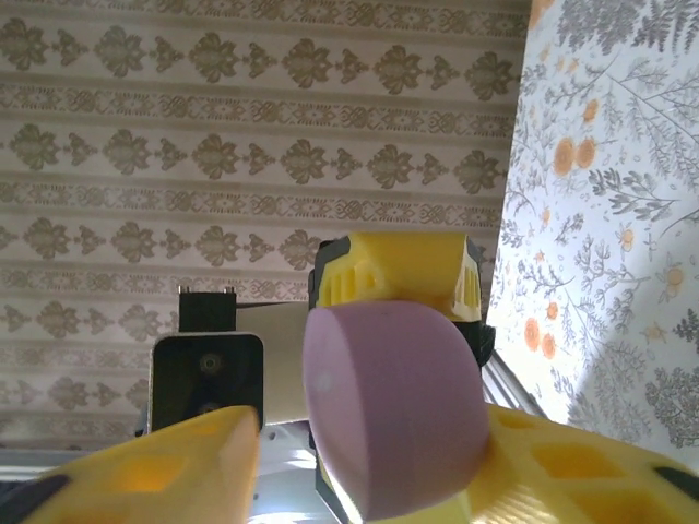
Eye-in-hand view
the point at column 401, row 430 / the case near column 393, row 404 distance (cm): 0.4
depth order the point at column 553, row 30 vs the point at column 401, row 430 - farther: point at column 553, row 30
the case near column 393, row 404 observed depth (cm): 6.8
